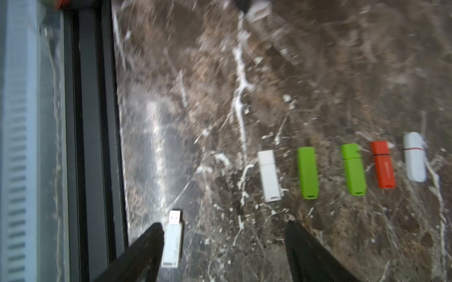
### If the small white plastic block at (413,141) and the small white usb drive at (173,233) were packed into a tray keeping their left-to-right order from the photo, which end would the small white usb drive at (173,233) go in, left or right?
left

### Splitting the image down the middle, would the right piece hold less or more of the small white plastic block at (413,141) than the left piece?
more

